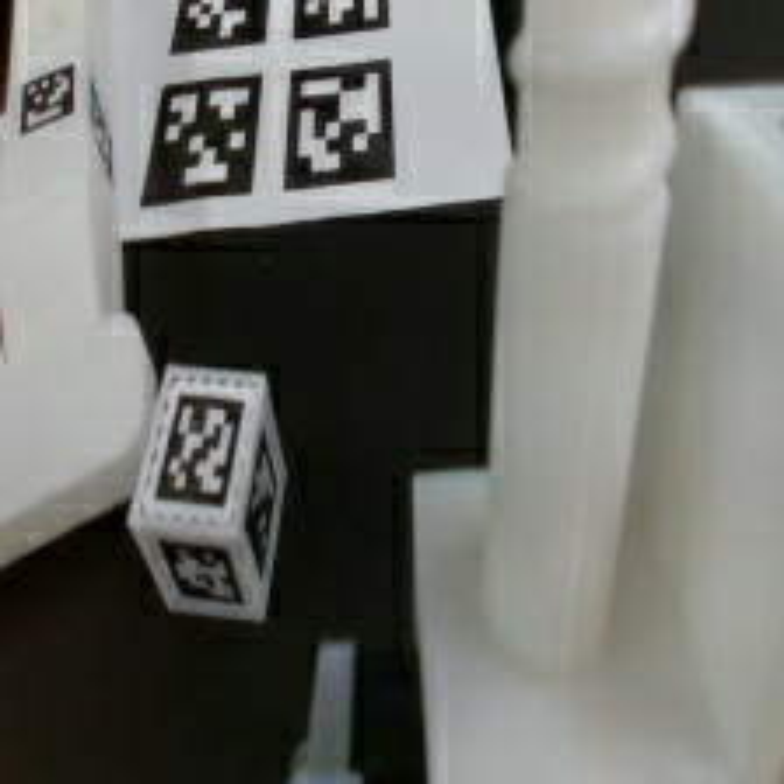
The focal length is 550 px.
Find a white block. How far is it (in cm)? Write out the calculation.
Pixel: (208, 502)
Endpoints: (142, 482), (280, 502)
Apparent span = √((280 − 142)² + (502 − 482)²) = 139 px
Actual span ≈ 4.1 cm
Distance from the camera = focal length × actual span / apparent span = 550 × 4.1 / 139 = 16.2 cm
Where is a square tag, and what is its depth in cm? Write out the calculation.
Pixel: (341, 120)
Endpoints: (288, 124), (393, 124)
Apparent span = 393 − 288 = 105 px
Actual span ≈ 4.8 cm
Distance from the camera = focal length × actual span / apparent span = 550 × 4.8 / 105 = 25.1 cm
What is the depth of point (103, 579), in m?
0.18
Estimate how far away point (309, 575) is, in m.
0.17
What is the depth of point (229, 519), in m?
0.15
